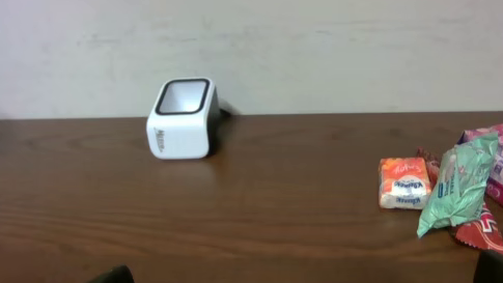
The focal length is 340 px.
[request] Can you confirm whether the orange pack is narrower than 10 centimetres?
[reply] Yes.
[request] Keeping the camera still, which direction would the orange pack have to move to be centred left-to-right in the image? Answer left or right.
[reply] Left.
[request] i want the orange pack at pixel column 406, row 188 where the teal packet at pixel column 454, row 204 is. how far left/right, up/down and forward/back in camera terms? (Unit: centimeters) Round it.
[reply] 3 centimetres to the right / 1 centimetre down / 5 centimetres back.
